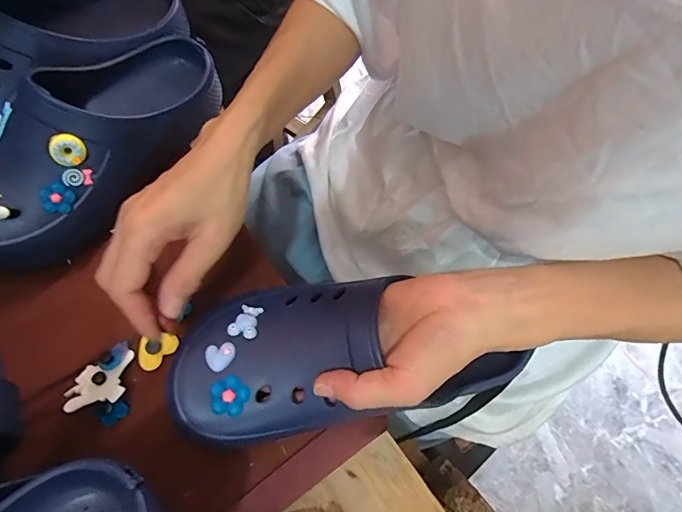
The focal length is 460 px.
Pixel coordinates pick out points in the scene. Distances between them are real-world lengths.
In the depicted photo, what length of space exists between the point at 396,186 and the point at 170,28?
0.876 feet

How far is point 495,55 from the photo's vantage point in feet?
0.770

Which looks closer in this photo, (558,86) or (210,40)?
(558,86)

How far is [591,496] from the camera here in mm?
956

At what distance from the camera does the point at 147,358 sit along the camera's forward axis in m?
0.350

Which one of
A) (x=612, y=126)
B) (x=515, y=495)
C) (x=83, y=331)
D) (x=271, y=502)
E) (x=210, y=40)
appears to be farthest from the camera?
(x=515, y=495)

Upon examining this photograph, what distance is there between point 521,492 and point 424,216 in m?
0.807

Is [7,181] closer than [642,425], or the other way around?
[7,181]

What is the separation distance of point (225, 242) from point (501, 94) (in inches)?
7.17

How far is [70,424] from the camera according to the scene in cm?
32.8

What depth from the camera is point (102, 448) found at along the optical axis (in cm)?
33.2

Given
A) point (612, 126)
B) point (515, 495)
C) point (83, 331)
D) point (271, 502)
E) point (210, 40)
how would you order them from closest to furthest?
point (612, 126)
point (271, 502)
point (83, 331)
point (210, 40)
point (515, 495)

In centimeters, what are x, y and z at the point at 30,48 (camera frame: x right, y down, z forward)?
(-26.2, -17.5, 37.1)

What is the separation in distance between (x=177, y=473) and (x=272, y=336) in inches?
5.29

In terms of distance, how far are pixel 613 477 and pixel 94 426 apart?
1035mm

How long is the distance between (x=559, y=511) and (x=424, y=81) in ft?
3.188

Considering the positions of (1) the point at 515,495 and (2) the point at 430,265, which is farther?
(1) the point at 515,495

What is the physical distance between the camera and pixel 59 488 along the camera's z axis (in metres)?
0.206

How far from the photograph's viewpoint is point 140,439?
340mm

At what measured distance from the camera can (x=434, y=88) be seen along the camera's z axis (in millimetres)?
300

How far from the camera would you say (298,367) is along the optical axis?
290mm

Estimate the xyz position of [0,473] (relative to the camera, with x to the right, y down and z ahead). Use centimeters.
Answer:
(-23.4, 15.0, 30.1)

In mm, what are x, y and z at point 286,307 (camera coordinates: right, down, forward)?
(-38, 36, 318)
